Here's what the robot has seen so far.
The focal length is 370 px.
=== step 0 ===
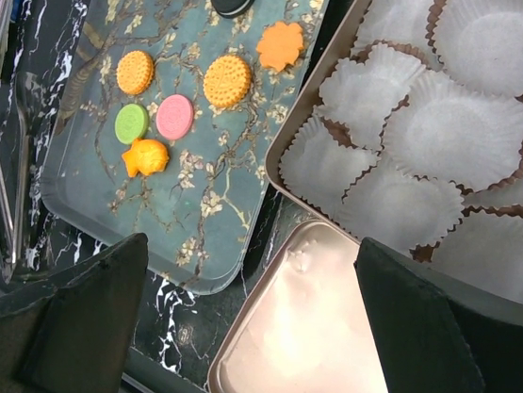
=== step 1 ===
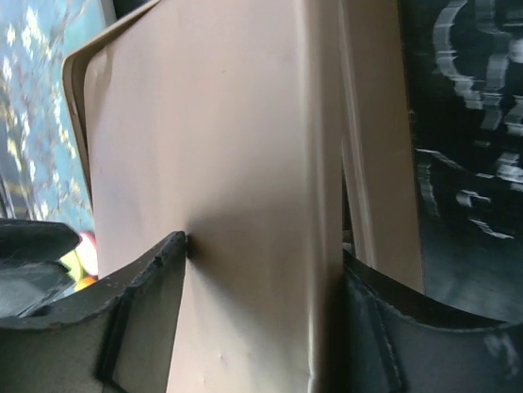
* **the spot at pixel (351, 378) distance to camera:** 9.8 centimetres
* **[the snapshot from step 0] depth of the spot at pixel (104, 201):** 41.2 centimetres
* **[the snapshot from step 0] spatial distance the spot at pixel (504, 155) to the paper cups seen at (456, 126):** 3.3 centimetres
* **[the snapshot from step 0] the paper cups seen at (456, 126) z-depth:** 24.3 centimetres
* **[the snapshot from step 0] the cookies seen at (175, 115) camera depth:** 36.5 centimetres
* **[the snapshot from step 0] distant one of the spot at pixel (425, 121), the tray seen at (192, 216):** the tray seen at (192, 216)
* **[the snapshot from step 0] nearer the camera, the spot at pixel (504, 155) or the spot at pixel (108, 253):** the spot at pixel (108, 253)
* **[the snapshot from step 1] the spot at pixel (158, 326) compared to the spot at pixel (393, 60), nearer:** the spot at pixel (158, 326)
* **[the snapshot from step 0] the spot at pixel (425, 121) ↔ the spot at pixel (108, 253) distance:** 21.8 centimetres
